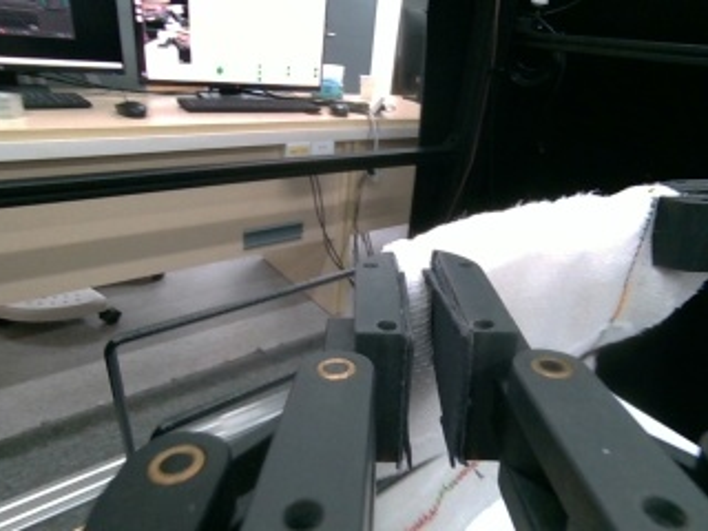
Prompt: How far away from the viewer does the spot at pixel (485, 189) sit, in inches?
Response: ~58.8 inches

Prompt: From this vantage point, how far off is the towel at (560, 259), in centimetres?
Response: ~14.1 centimetres

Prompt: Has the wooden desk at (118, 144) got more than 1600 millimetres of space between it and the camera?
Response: no

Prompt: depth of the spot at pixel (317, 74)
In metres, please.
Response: ~1.731 metres

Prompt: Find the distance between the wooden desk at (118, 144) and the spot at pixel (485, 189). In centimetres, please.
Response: ~103.0 centimetres

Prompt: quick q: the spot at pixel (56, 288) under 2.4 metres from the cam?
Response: yes

